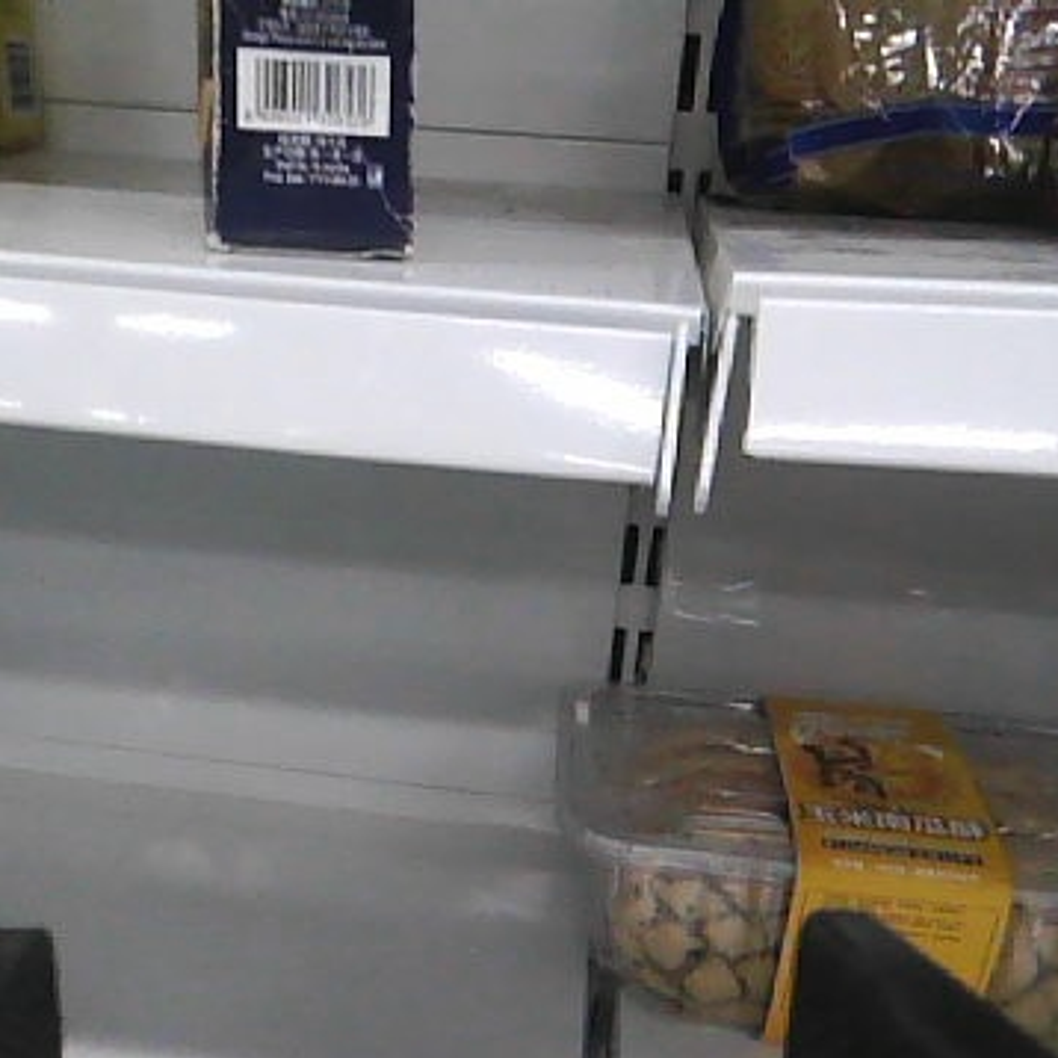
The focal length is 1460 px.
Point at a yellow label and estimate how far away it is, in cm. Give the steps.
Pixel: (891, 826)
Opposite edges: (800, 870), (1010, 872)
Size in the image = sqrt((1010 - 800)^2 + (872 - 870)^2) = 210 px
Actual size ≈ 7.2 cm
Depth = focal length * actual size / size in the image = 1460 * 7.2 / 210 = 50.1 cm
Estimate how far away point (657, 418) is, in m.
0.278
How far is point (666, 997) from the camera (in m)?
0.570
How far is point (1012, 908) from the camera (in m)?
0.509
